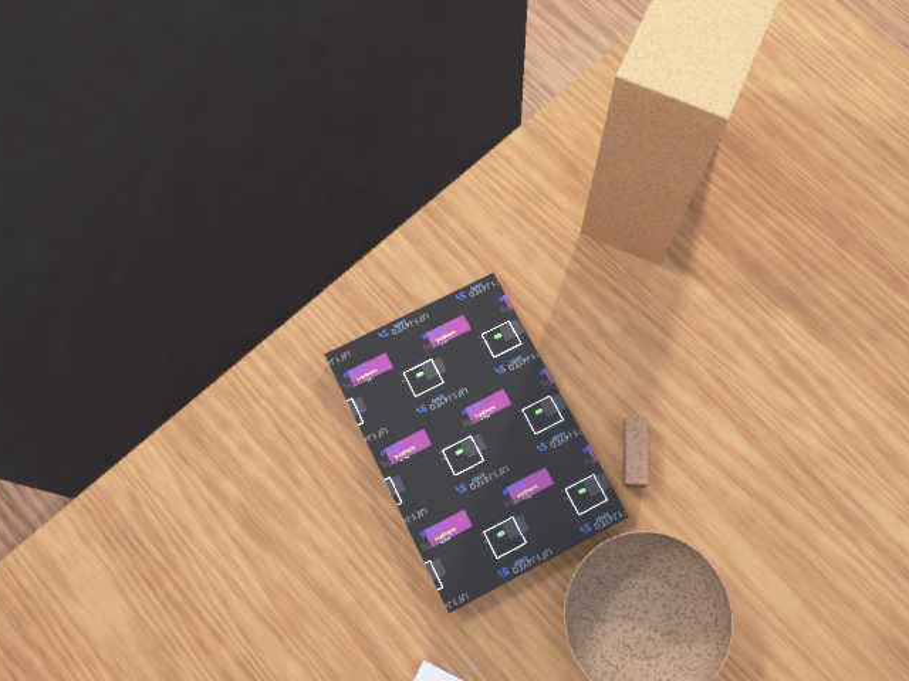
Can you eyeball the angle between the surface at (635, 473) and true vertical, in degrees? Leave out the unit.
90
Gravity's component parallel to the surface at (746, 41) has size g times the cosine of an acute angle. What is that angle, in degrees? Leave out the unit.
90
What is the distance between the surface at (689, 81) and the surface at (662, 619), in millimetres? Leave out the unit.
412
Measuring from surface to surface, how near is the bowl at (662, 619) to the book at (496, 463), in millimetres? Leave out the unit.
16
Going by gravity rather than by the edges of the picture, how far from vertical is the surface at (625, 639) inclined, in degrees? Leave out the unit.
90
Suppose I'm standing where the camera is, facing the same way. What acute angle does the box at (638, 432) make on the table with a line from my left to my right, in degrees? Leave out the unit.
86
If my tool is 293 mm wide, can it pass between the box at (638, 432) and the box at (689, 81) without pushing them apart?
No
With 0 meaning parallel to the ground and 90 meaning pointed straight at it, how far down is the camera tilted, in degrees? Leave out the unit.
73
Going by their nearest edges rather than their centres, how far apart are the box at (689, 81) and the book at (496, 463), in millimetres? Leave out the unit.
90
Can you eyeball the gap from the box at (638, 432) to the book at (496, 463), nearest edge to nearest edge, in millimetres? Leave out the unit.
9
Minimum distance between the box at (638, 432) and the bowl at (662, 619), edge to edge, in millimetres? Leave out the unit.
42
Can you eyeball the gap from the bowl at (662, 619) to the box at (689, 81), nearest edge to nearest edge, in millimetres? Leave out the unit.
239
